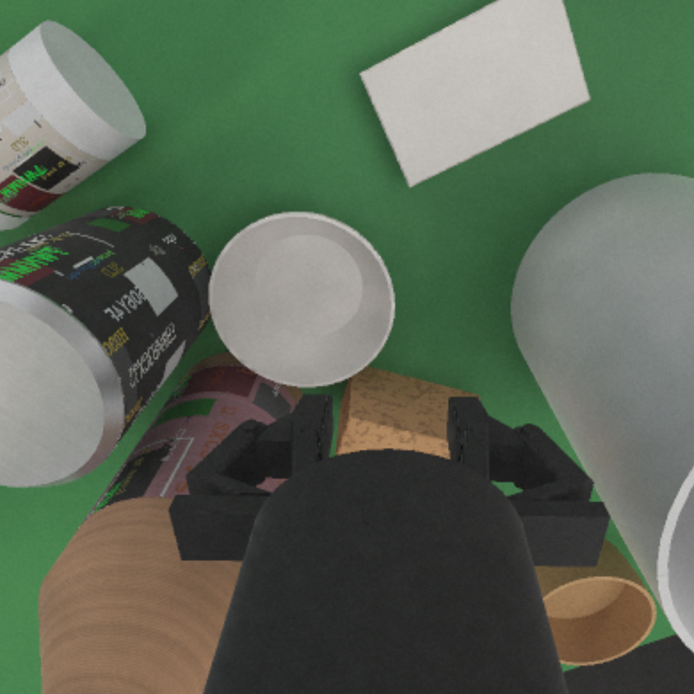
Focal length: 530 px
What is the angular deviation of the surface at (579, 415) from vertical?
~0°.

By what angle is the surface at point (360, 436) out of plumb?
~90°.

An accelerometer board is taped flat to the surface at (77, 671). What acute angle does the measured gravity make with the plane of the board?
~31°.

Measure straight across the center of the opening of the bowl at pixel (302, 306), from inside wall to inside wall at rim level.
~0.08 m.

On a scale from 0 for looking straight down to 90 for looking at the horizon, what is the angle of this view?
~25°.

